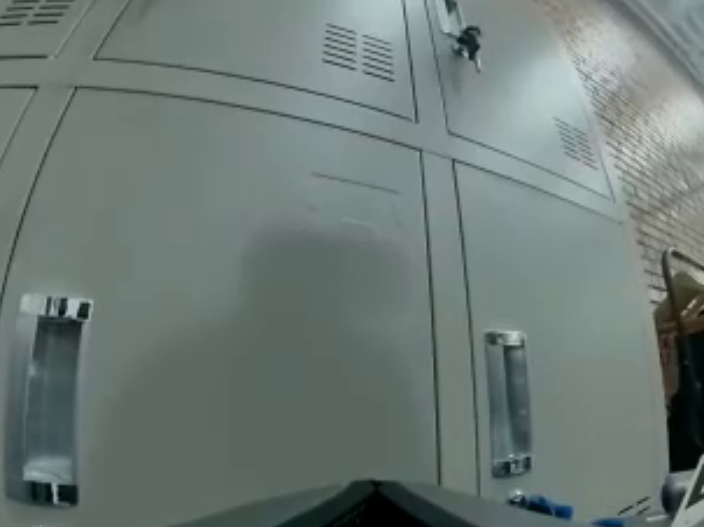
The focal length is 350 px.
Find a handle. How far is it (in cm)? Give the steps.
Position in the image: (509, 404)
Endpoints: (504, 331), (513, 473)
Span in pixels = sqrt((513 - 504)**2 + (473 - 331)**2) = 142 px
Actual span ~ 10.6 cm
Depth = focal length * actual span / span in pixels = 350 * 10.6 / 142 = 26.1 cm
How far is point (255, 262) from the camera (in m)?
0.199
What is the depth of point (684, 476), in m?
0.163
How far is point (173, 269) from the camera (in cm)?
17.9
